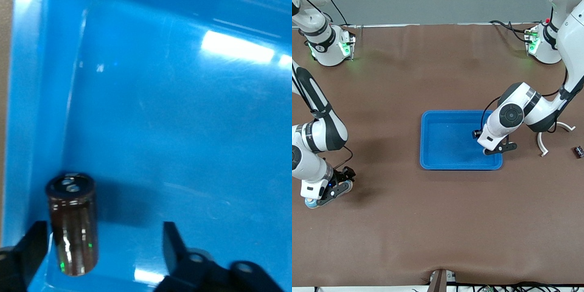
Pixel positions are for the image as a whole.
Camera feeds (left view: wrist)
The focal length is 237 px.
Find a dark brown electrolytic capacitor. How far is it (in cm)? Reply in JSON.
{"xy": [74, 226], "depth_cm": 13.8}
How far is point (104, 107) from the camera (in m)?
0.136
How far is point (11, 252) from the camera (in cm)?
11.3
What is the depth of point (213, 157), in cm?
14.8
